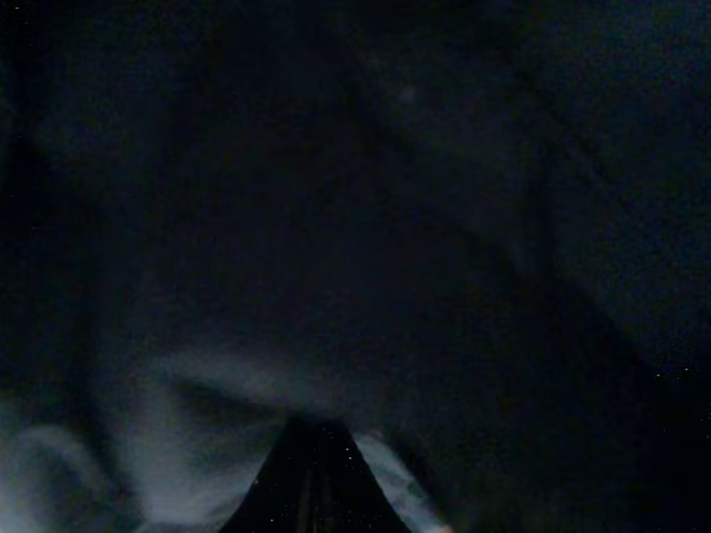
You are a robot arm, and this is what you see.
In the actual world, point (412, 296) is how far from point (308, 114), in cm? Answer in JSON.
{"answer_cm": 4.8}

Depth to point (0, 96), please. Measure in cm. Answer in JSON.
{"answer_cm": 12.0}

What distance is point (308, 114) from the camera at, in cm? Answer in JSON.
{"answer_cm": 10.9}

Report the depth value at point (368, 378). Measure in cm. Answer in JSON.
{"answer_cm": 11.0}

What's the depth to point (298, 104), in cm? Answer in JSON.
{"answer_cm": 10.9}

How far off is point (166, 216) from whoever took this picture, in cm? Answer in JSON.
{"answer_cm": 11.8}

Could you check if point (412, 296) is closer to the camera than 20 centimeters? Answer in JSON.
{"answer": true}

